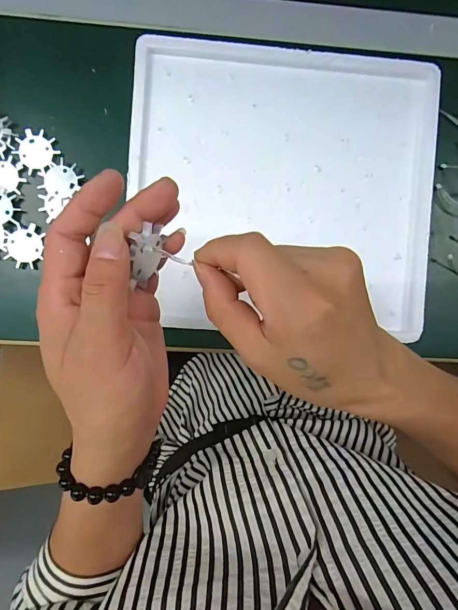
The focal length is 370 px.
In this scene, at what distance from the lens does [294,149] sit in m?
0.341

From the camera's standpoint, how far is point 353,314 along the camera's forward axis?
6.98 inches

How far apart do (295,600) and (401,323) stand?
0.240 meters

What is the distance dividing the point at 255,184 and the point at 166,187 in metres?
0.159

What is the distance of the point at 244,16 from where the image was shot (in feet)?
1.680

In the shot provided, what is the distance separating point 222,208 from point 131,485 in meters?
0.233

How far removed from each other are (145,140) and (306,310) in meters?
0.248

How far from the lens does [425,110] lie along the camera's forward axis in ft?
1.120

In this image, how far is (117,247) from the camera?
190mm

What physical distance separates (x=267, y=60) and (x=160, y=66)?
0.094m

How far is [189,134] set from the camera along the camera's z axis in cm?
33.8

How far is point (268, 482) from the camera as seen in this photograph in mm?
306

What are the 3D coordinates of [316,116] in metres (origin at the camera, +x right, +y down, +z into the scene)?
(0.079, -0.170, 0.338)

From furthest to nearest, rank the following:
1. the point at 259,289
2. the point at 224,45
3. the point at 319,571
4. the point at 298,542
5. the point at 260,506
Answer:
the point at 224,45 → the point at 260,506 → the point at 298,542 → the point at 319,571 → the point at 259,289

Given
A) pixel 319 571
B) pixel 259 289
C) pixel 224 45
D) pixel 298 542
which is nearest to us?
pixel 259 289

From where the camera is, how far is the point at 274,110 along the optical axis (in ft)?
1.109

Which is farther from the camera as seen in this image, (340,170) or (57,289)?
(340,170)

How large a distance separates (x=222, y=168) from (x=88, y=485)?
271mm

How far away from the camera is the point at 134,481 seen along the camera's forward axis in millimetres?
232

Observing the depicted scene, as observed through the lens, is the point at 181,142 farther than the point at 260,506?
Yes

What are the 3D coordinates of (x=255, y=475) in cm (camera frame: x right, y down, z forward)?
(2.3, 14.5, 31.8)

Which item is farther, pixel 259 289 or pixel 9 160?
pixel 9 160

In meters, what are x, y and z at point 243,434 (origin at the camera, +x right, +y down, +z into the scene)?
(0.014, 0.127, 0.367)
